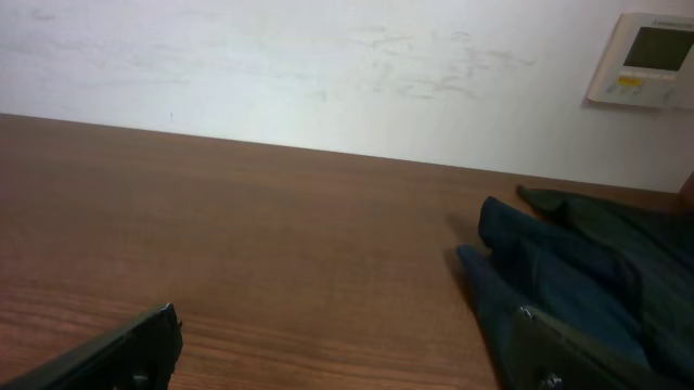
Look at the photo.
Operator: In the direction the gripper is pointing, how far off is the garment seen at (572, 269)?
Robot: about 20.3 centimeters
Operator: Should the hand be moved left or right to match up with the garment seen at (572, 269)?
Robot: right
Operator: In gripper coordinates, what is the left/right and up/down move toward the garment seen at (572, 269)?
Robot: 21.7 centimeters right, then 13.3 centimeters down
